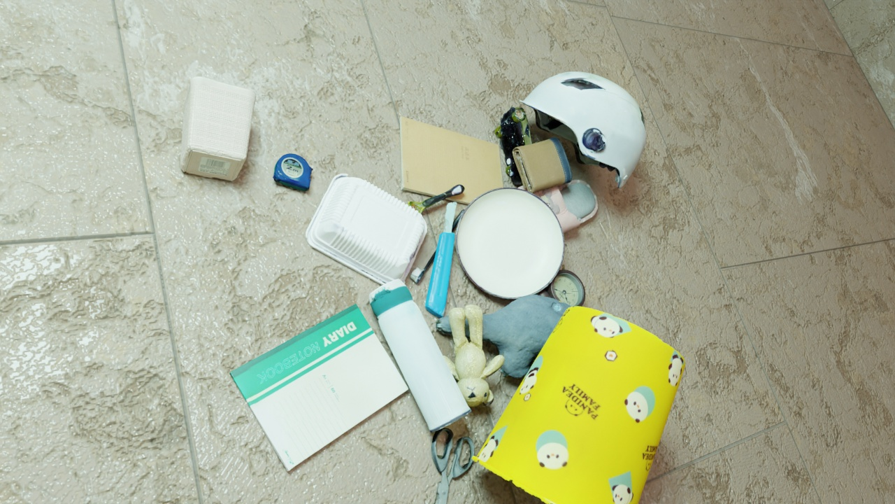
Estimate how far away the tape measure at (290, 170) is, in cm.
98.2
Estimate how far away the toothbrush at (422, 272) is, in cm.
107.4
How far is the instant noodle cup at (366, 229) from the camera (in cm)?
98.6
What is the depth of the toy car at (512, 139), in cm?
122.2
